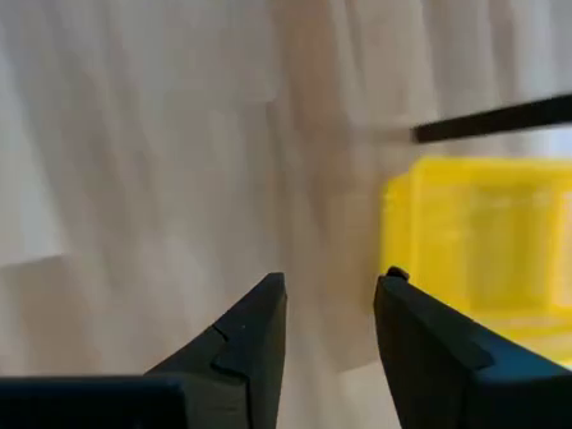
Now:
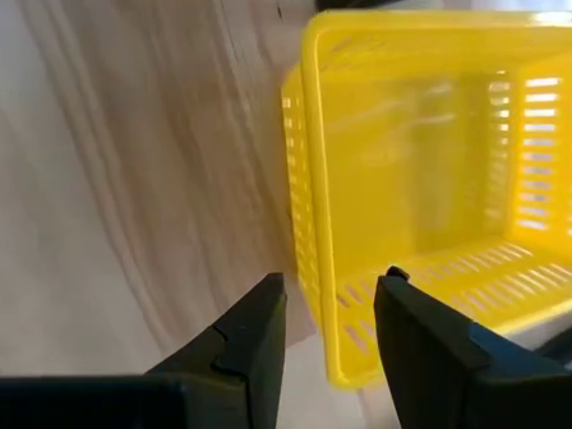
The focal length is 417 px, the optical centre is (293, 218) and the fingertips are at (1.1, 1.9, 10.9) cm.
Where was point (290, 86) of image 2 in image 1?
[395, 186]
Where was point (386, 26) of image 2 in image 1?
[467, 166]
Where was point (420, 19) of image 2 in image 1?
[490, 162]
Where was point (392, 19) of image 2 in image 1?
[472, 162]
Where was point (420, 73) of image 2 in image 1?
[487, 188]
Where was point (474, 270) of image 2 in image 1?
[514, 328]
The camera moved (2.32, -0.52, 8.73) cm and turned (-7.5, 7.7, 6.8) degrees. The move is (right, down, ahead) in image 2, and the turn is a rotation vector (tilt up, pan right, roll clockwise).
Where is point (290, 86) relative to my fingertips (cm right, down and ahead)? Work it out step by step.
In image 1: (395, 186)
Lens distortion: small
With the camera's turn undone = (395, 186) rotated by (7.5, -7.7, -6.8) degrees = (331, 123)
Parallax in x = 331 - 290 = 41 px
Pixels from centre = 331 - 293 = 38 px
Depth = (focal length · move right - pixels from centre · move ahead) / parallax = (417 · 2.32 - 38 · 8.73) / 41 = (967.44 - 331.74) / 41 = 635.7 / 41 = 15.5 cm
Right of the camera = (x - centre x) · depth / focal length = (290 - 293) · 15.5 / 417 = -0.1 cm
Down from the camera = (y - centre y) · depth / focal length = (86 - 218) · 15.5 / 417 = -4.9 cm
Offset = (right, down, depth) - fingertips = (-0.1, -4.9, 15.5) - (1.1, 1.9, 10.9) = (-1.2, -6.8, 4.6) cm
Is that point where the fingertips would close? no
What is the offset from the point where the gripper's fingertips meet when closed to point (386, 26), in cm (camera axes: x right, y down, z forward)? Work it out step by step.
In image 1: (467, 166)
Lens distortion: small
With the camera's turn undone = (467, 166) rotated by (7.5, -7.7, -6.8) degrees = (398, 96)
Parallax in y = 96 - 26 = 70 px
Pixels from centre = 96 - 218 = -122 px
Depth = (focal length · move down - pixels from centre · move ahead) / parallax = (417 · (-0.52) - (-122) · 8.73) / 70 = (-216.84 - (-1065.06)) / 70 = 848.22 / 70 = 12.1 cm
Right of the camera = (x - centre x) · depth / focal length = (386 - 293) · 12.1 / 417 = 2.7 cm
Down from the camera = (y - centre y) · depth / focal length = (26 - 218) · 12.1 / 417 = -5.6 cm
Offset = (right, down, depth) - fingertips = (2.7, -5.6, 12.1) - (1.1, 1.9, 10.9) = (1.6, -7.5, 1.2) cm
Is that point where the fingertips would close? no
